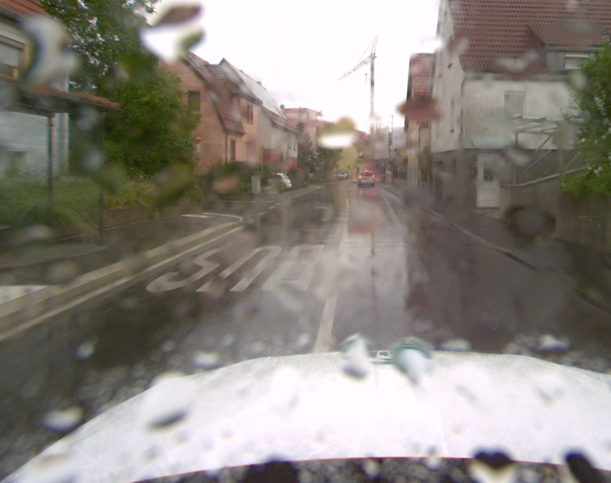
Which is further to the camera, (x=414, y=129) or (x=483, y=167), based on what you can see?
(x=414, y=129)

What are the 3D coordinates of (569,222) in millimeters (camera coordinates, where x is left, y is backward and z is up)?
(-5133, -8359, 330)

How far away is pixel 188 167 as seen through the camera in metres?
18.0

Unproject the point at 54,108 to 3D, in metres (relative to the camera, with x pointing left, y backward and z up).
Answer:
(3.94, -8.05, 2.15)

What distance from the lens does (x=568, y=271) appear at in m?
6.18

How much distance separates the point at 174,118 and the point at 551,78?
14314 millimetres

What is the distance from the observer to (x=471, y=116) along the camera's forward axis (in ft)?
54.3

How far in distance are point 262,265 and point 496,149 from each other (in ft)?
40.6

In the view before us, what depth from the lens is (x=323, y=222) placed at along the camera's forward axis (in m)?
72.8

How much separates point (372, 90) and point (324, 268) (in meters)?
73.3

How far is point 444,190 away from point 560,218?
13.0 m

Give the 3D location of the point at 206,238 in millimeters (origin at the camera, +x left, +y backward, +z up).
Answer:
(2137, -11256, 118)

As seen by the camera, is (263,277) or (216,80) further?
(216,80)

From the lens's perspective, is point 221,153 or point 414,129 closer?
point 221,153

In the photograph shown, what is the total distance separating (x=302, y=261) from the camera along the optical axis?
27.4 feet

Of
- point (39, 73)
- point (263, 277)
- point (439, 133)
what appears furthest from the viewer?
point (439, 133)

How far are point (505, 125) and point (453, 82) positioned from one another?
4.23m

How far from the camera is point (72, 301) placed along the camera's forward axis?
6277mm

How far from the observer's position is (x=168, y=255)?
9.03 metres

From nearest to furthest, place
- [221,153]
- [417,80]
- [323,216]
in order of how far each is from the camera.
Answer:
[221,153] < [417,80] < [323,216]

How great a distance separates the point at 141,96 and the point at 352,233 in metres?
9.28

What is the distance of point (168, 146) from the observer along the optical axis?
1663cm

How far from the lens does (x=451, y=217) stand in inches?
553
